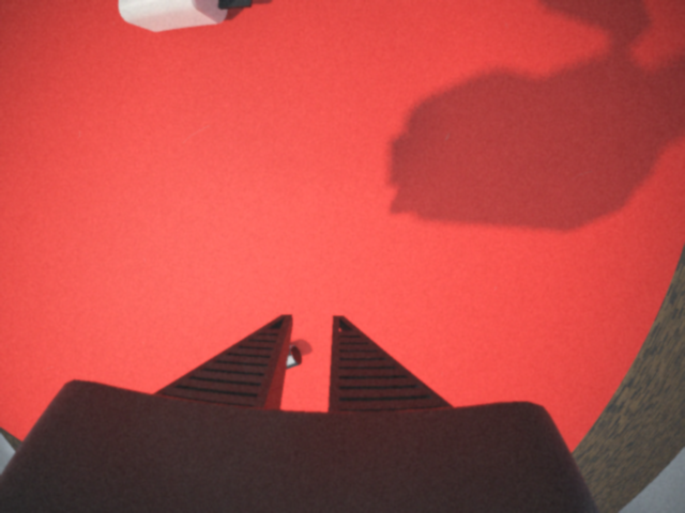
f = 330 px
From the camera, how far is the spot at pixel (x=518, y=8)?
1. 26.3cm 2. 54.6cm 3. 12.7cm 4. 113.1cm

3. 12.7cm

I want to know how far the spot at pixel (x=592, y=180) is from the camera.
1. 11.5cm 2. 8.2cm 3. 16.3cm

3. 16.3cm

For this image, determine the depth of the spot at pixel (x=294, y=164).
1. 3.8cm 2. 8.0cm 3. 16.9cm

3. 16.9cm

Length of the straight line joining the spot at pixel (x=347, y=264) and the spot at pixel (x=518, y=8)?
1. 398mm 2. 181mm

2. 181mm

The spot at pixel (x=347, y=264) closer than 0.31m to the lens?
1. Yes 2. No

1. Yes

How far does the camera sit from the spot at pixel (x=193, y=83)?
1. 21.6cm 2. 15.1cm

2. 15.1cm

